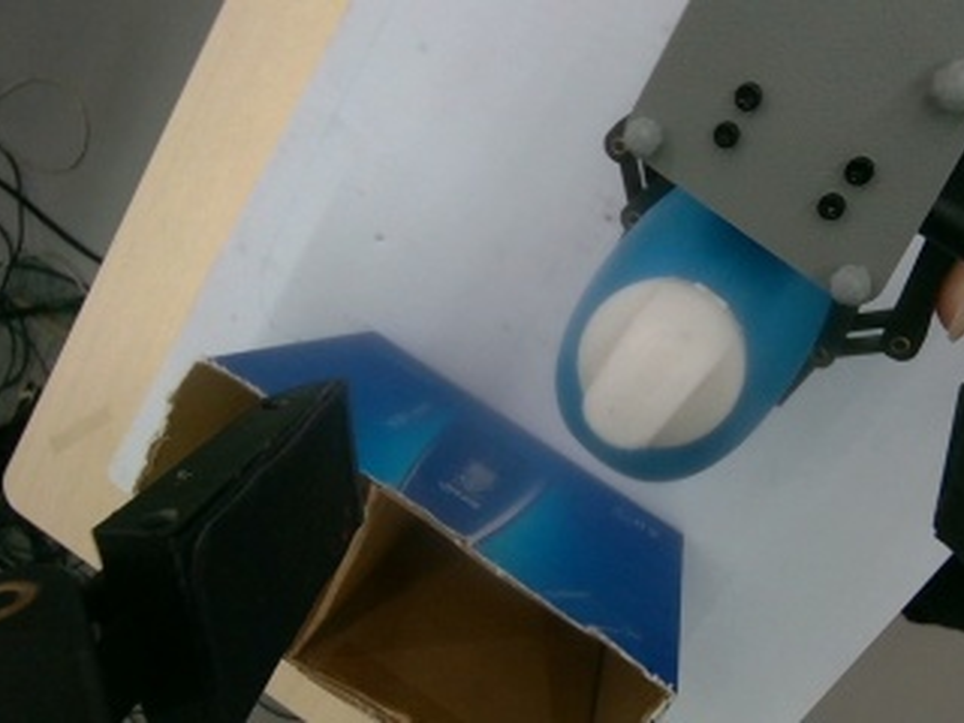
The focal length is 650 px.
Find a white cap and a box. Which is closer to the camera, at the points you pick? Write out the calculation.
White cap: pixel (661, 344), depth ~ 12.8 cm
Box: pixel (495, 616), depth ~ 40.1 cm
Depths: 12.8 < 40.1
Closer: white cap
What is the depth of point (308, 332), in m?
0.446
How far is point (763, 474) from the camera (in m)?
0.412
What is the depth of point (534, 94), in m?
0.400
